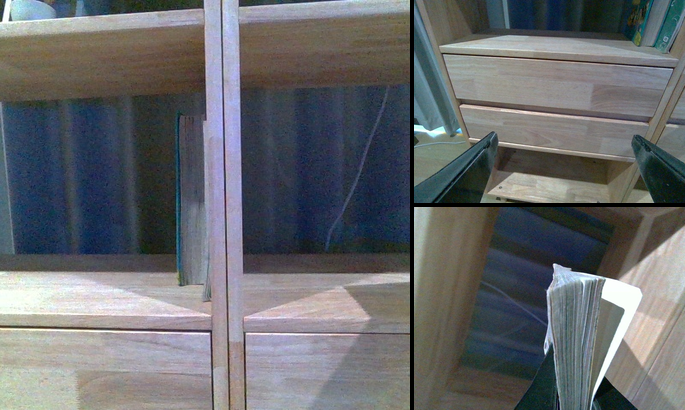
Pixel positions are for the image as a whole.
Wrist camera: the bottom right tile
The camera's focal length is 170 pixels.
the white paperback @ (575, 334) z-depth (millimetres): 63
range to point (566, 355) (millimetres): 63
point (603, 381) depth (from camera) (millimetres): 69
est. distance point (574, 372) to the white paperback @ (575, 334) (millimetres): 15
depth of point (570, 403) (millimetres): 66
point (585, 354) depth estimate (millimetres): 65
point (601, 280) camera depth (millimetres): 62
range to point (574, 372) (millimetres): 65
